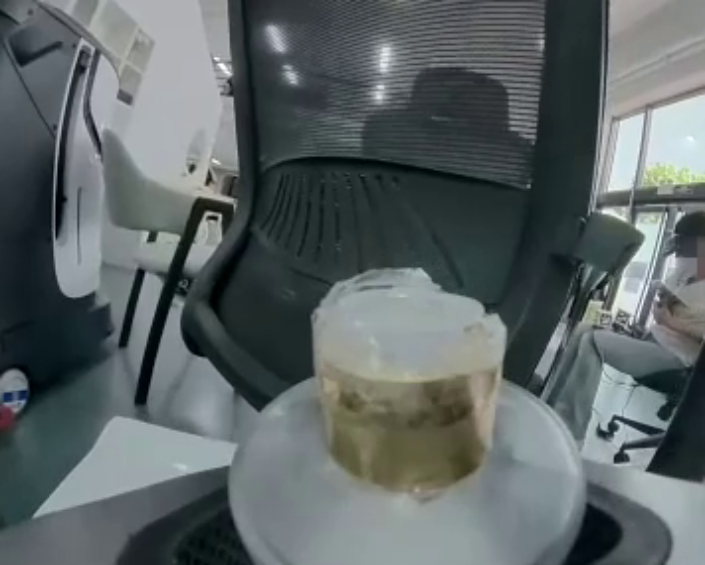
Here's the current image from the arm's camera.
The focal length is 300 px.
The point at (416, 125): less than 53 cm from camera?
Yes
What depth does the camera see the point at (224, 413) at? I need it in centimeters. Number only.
87.6
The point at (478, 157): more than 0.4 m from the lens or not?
No
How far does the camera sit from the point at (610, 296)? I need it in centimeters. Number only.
355.4
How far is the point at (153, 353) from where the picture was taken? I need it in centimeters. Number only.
77.9
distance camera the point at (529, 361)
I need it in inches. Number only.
7.2
